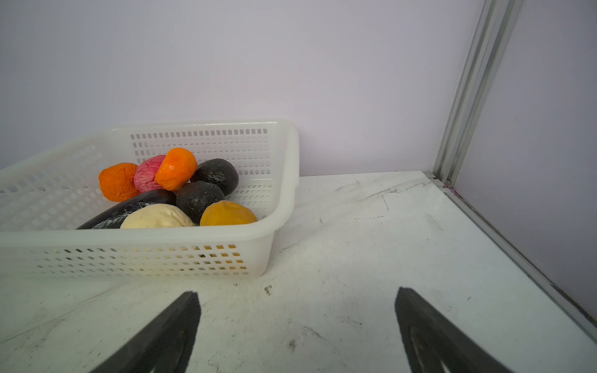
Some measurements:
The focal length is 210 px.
To turn away from the pink fruit at 144,179, should the wrist camera pan left or right?
right
If I poke the dark eggplant at 113,216 on its left side, will it slide toward the centre of the photo?
yes
For the slowest grab of the dark eggplant at 113,216, should the gripper parked at the left or right edge of the picture be used?
right
